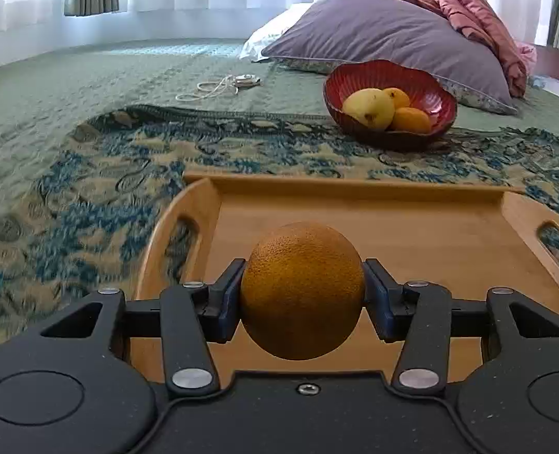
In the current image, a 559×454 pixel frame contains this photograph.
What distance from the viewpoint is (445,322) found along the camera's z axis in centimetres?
8.1

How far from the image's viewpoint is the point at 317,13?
954 millimetres

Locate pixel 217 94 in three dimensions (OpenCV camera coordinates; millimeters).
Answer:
(-128, -263, 741)

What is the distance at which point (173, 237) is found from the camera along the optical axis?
32.2 cm

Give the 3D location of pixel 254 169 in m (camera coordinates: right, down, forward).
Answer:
(-0.029, -0.066, 0.442)

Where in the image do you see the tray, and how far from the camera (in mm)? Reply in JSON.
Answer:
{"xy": [414, 209], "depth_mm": 371}

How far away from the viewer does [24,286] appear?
0.259 metres

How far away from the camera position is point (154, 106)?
1.889ft

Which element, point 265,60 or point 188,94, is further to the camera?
point 265,60

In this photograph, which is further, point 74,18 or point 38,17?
point 74,18

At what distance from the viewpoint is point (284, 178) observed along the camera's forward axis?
1.246ft

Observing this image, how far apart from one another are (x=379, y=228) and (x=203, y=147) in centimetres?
25.7

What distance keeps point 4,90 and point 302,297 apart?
103.7 centimetres

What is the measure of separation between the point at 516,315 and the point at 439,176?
40.9 cm

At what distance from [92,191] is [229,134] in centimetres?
21.7

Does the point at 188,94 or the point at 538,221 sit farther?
the point at 188,94

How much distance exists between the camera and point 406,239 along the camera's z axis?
1.086 ft

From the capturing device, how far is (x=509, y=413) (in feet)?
0.161
